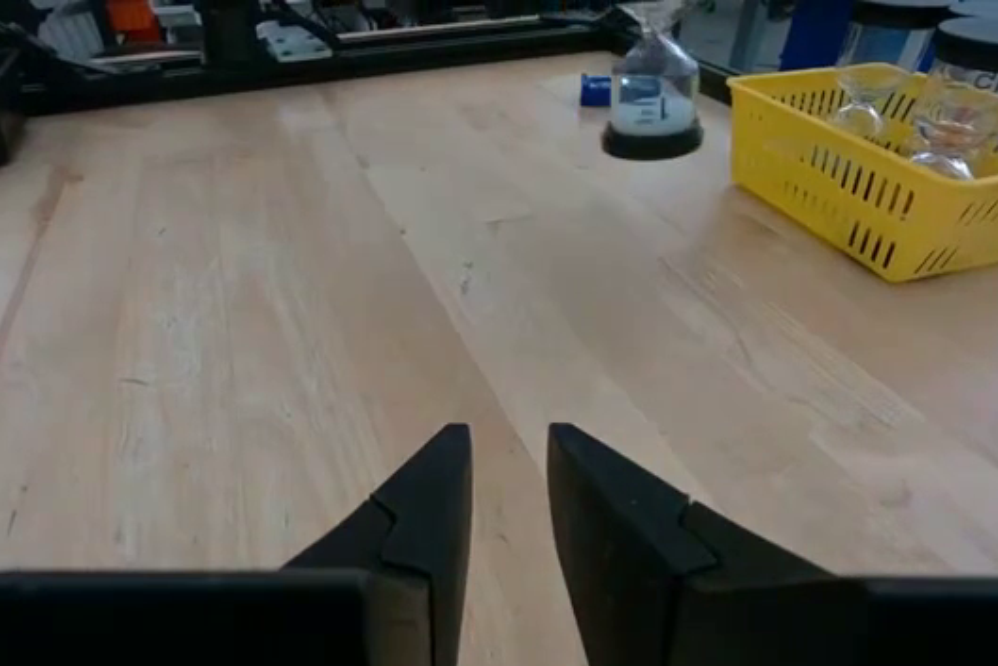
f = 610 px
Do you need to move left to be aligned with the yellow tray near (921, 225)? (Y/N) N.
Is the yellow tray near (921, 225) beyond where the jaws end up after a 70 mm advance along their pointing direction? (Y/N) Y.
